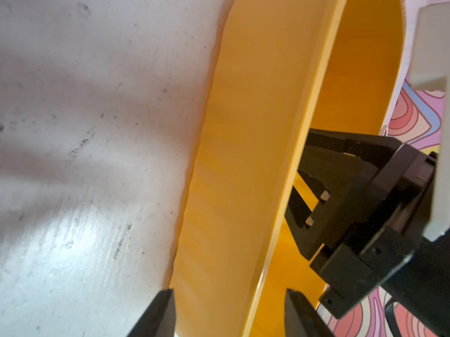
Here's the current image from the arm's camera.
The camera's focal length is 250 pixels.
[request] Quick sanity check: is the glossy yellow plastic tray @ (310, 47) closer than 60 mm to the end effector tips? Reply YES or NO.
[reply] NO
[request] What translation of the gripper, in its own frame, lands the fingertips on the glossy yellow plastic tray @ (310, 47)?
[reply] right 30 mm, up 82 mm, forward 36 mm
